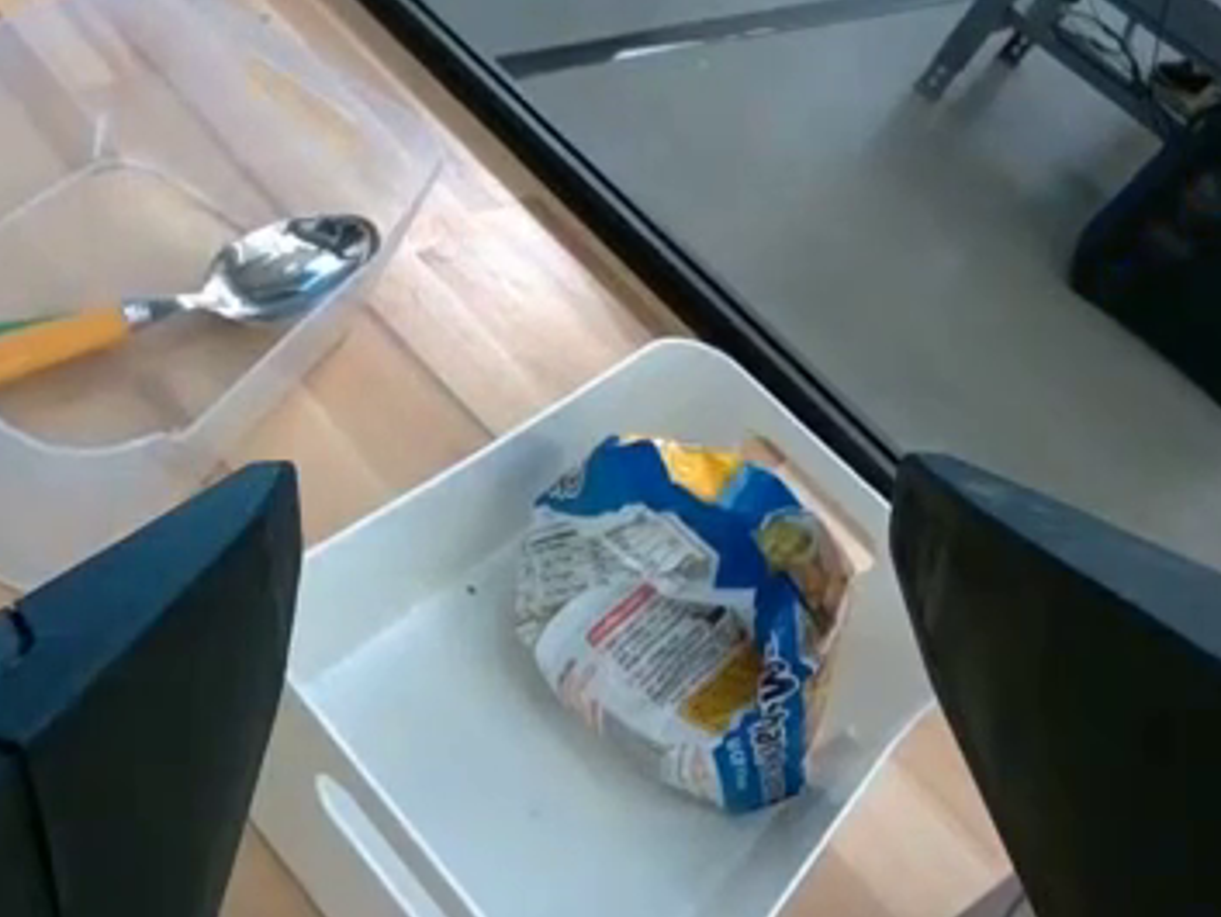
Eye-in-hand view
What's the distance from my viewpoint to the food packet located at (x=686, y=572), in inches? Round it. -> Close to 12 in.
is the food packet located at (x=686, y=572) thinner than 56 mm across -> no
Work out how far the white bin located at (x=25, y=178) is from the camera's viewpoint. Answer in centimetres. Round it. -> 42 cm, roughly.
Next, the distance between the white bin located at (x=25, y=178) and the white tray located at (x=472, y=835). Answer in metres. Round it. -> My estimate is 0.28 m.
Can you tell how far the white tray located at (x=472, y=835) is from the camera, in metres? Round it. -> It's 0.32 m away.
